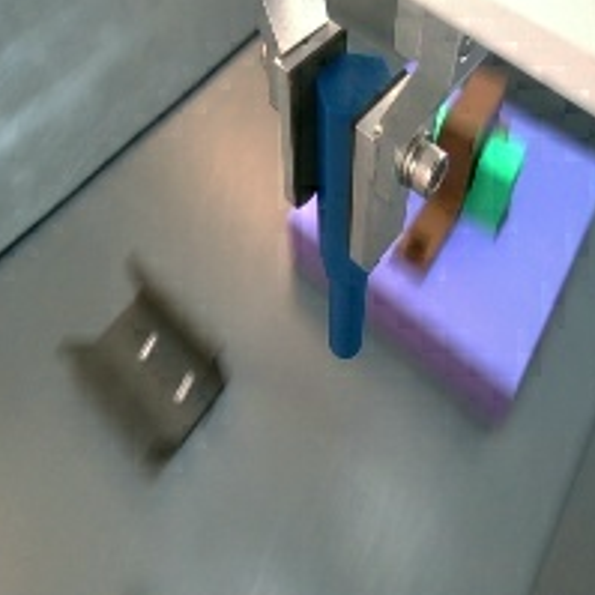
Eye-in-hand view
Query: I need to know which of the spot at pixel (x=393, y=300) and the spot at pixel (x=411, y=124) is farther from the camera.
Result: the spot at pixel (x=393, y=300)
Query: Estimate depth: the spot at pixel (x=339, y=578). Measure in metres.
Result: 0.354 meters
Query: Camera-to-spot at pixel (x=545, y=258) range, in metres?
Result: 0.405 meters
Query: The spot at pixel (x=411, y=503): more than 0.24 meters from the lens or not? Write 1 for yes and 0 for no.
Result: 1
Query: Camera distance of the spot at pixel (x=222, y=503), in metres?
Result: 0.383 meters
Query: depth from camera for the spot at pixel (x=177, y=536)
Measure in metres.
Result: 0.374 meters
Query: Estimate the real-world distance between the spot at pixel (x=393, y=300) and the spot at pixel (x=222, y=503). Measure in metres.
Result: 0.191 meters
